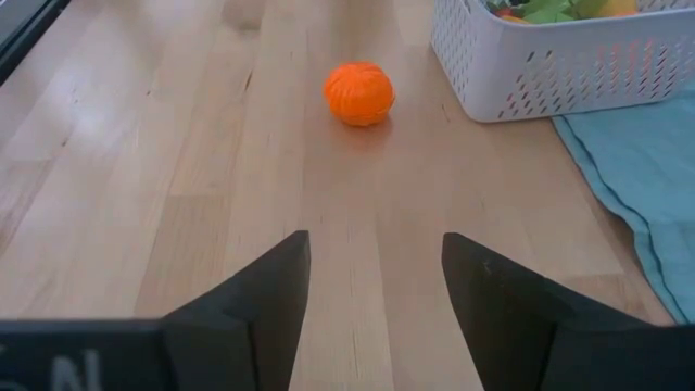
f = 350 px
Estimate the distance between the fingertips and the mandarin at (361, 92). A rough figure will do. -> 171 mm away.
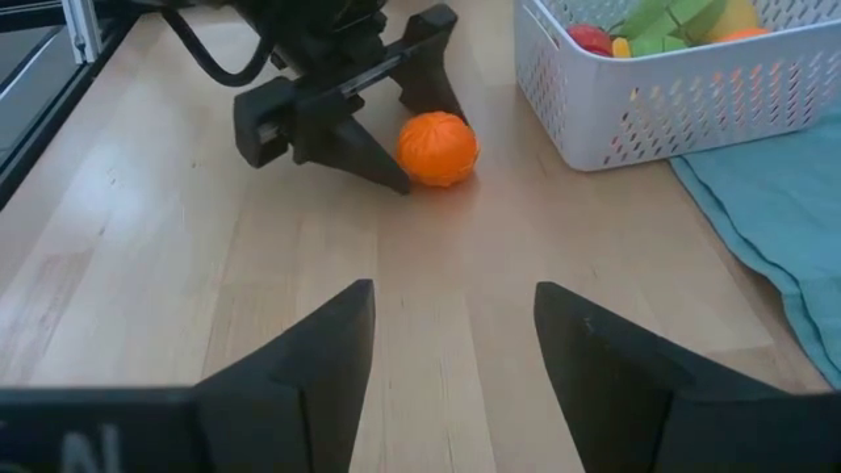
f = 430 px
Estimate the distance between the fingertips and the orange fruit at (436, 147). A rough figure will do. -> 169 mm away.
